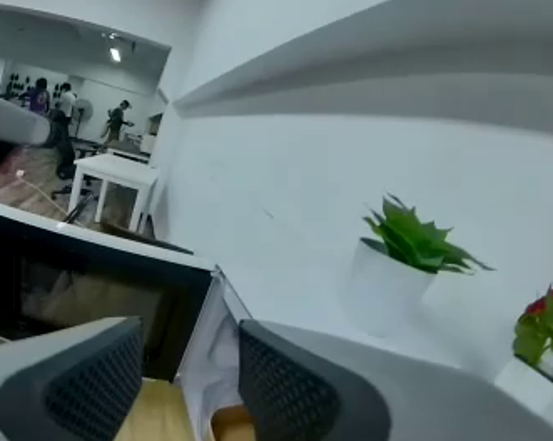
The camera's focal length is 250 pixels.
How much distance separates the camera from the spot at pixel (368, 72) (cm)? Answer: About 60.7 cm from the camera.
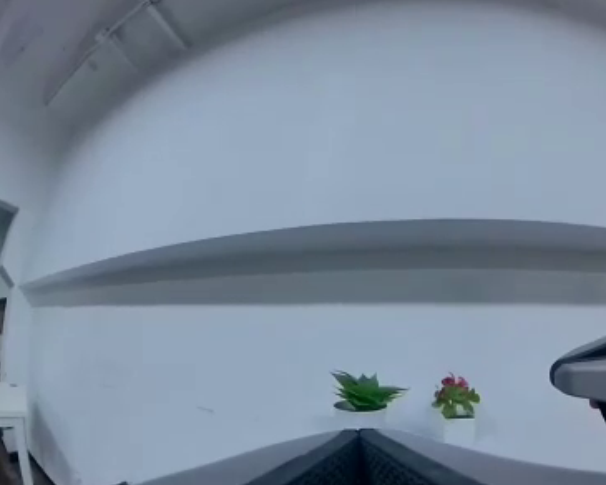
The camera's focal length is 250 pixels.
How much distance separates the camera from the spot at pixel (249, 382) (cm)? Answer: About 66.8 cm from the camera.
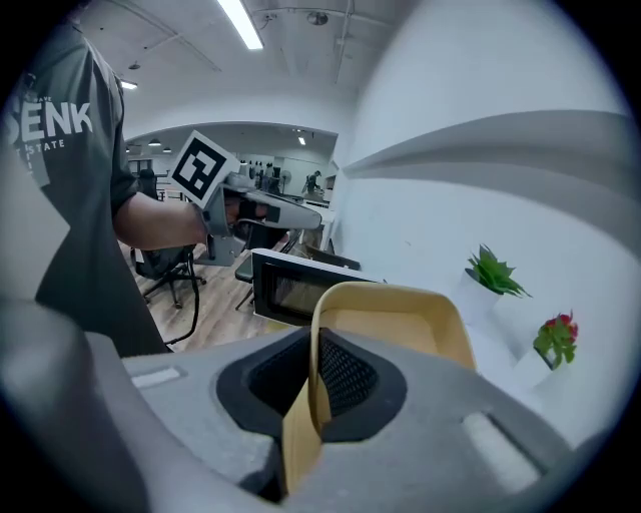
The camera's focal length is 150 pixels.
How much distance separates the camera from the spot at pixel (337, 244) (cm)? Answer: About 251.7 cm from the camera.
